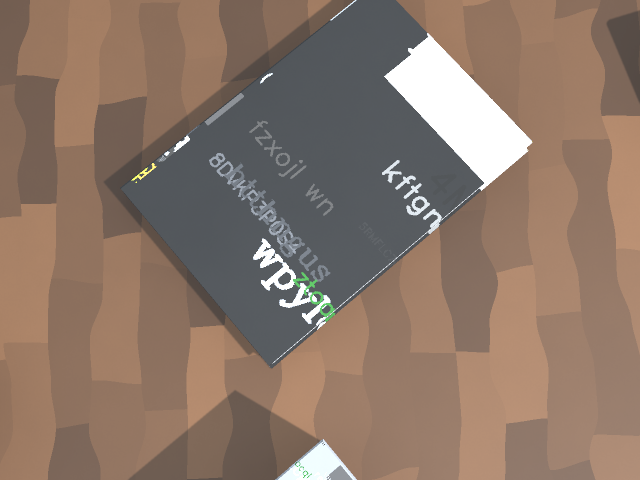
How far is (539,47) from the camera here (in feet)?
1.758

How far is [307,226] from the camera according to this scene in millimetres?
502

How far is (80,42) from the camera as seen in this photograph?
0.546 meters

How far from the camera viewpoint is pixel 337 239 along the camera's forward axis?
1.641 ft

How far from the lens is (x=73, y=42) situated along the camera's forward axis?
0.546 meters

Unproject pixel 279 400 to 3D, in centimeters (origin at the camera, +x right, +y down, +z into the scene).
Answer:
(-2.0, 7.9, 49.6)

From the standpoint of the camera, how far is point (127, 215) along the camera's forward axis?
0.521 metres

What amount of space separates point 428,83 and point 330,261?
0.106m

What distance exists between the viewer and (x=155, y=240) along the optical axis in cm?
51.8

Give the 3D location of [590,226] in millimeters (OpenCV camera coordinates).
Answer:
(137, -7, 512)

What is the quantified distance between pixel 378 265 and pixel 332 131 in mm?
73

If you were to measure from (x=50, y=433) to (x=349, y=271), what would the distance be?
0.167m

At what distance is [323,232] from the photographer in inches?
19.73

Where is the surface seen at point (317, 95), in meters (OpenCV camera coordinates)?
(-0.001, -0.074, 0.519)

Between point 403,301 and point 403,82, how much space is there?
11.2cm

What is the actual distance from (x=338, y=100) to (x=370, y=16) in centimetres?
5.0

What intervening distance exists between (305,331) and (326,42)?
15.2 centimetres

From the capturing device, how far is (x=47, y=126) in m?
0.535
